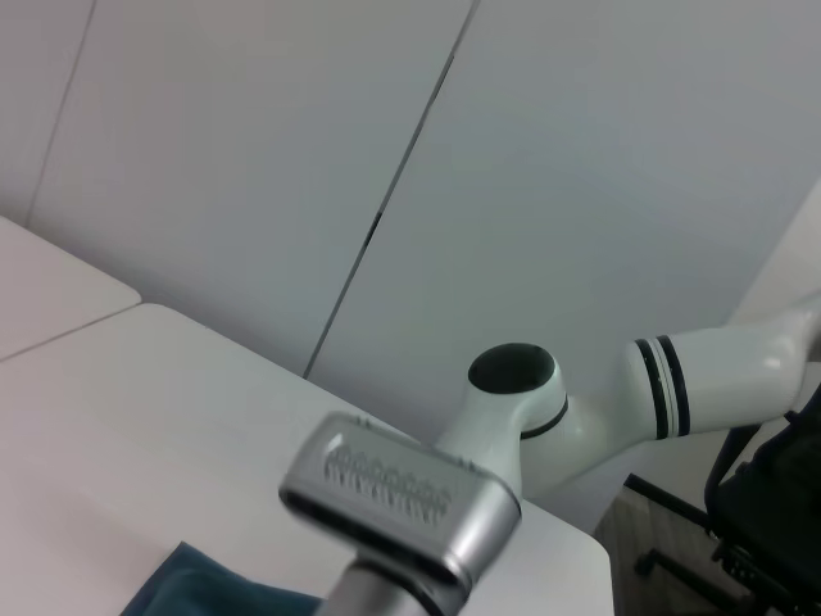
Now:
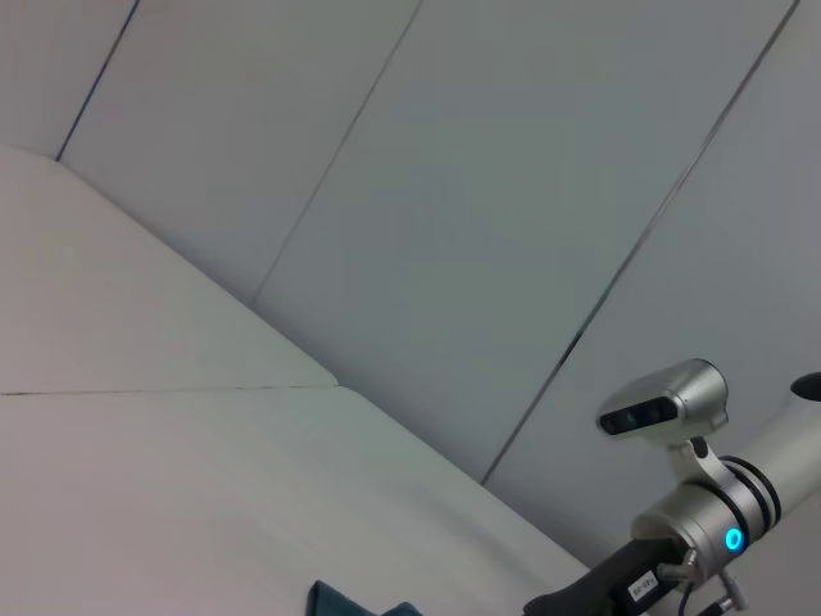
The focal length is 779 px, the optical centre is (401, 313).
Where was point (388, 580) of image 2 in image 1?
[204, 539]
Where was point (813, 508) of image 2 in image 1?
[599, 354]
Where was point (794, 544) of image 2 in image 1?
[585, 387]
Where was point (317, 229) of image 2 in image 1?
[84, 126]
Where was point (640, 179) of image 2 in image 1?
[420, 48]
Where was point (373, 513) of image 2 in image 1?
[188, 460]
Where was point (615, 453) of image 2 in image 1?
[425, 328]
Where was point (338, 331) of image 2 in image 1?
[132, 238]
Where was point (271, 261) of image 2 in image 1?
[39, 167]
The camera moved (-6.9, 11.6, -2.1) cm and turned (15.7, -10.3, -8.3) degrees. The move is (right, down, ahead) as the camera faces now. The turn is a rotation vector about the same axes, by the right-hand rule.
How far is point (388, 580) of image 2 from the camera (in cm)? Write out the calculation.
In image 1: (204, 539)
Lens distortion: small
Corrected for the turn = (204, 539) rotated by (-15.7, 10.3, 8.3) degrees = (284, 759)
Shift in y = 759 - 580 = 179 px
Pixels from centre = 759 - 313 = 446 px
Depth = (focal length * move down - pixels from centre * move ahead) / shift = (779 * 11.6 - 446 * (-2.1)) / 179 = (9036.4 - (-936.6)) / 179 = 9973 / 179 = 55.7 cm
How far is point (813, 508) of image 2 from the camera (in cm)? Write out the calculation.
In image 1: (599, 354)
Lens distortion: small
Corrected for the turn = (599, 354) rotated by (-15.7, 10.3, 8.3) degrees = (749, 631)
Shift in y = 631 - 508 = 123 px
Pixels from centre = 631 - 313 = 318 px
Depth = (focal length * move down - pixels from centre * move ahead) / shift = (779 * 11.6 - 318 * (-2.1)) / 123 = (9036.4 - (-667.8)) / 123 = 9704.2 / 123 = 78.9 cm
